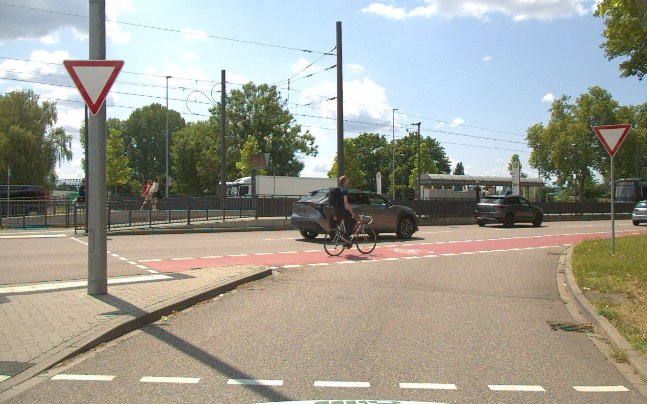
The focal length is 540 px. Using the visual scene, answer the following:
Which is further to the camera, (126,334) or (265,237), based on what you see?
(265,237)

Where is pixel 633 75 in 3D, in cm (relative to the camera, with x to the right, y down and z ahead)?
(1643, -636, 2938)

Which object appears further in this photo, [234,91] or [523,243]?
[234,91]

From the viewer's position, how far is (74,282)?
898cm

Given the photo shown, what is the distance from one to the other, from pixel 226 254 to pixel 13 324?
759 centimetres

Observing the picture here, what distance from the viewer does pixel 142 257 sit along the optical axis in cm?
1254

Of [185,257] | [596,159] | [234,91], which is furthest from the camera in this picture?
[596,159]

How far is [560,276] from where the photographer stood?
34.9 feet

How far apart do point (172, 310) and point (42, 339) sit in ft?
5.48

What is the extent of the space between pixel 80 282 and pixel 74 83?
10.8 ft

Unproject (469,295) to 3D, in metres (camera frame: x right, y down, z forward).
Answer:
(2.21, 1.44, 8.54)

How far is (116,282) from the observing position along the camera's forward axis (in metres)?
8.86

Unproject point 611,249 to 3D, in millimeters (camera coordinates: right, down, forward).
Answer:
(7141, 1216, 13738)

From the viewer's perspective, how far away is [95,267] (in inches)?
423

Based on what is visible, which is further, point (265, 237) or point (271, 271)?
point (265, 237)

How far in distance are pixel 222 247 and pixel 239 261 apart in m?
2.98

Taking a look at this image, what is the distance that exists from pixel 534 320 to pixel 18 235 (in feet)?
54.3

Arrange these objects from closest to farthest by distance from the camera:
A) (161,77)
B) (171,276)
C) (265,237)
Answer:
(161,77)
(171,276)
(265,237)

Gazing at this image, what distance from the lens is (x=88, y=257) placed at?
40.3ft

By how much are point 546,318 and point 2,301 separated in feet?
23.4

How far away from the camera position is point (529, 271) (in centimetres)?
1123

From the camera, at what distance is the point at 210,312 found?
7.11 meters

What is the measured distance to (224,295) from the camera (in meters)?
8.26
